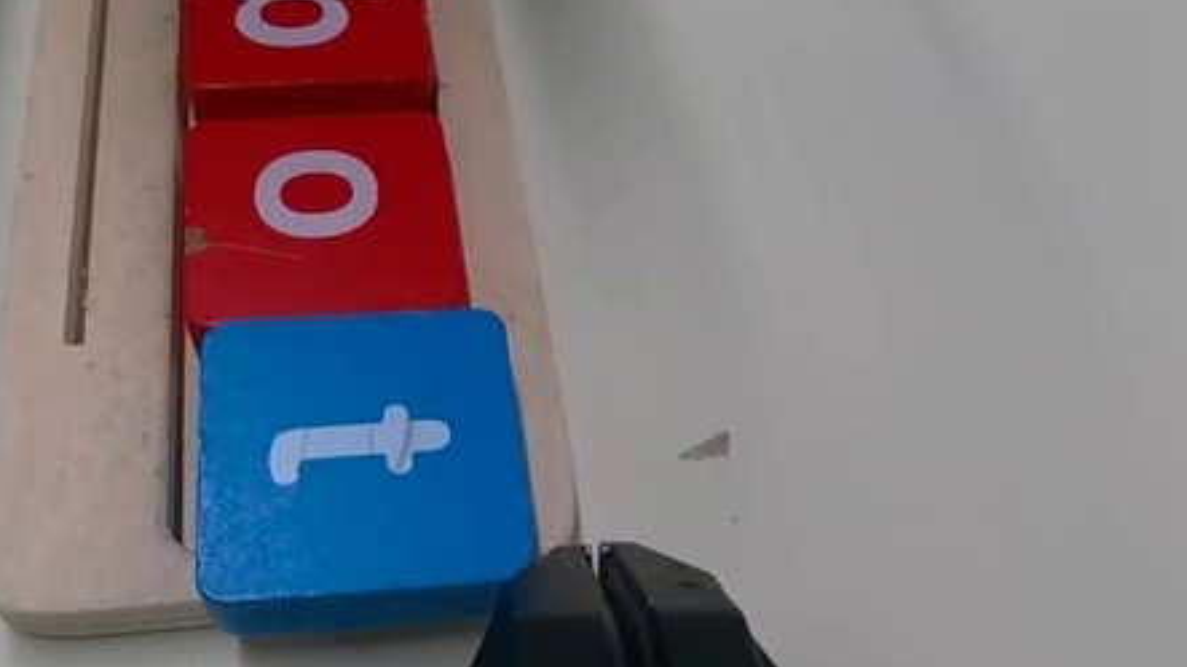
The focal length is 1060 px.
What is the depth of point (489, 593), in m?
0.09
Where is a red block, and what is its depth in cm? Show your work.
Position in the image: (306, 20)
Edges: (186, 26), (424, 15)
Size in the image = √((424 - 186)² + (26 - 15)²) = 238 px
True size ≈ 2.8 cm
Distance from the camera = focal length · true size / size in the image = 1060 · 2.8 / 238 = 12.5 cm
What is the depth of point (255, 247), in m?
0.11
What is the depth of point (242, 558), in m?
0.09
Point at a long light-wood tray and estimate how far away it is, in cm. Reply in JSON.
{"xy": [87, 523], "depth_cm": 10.3}
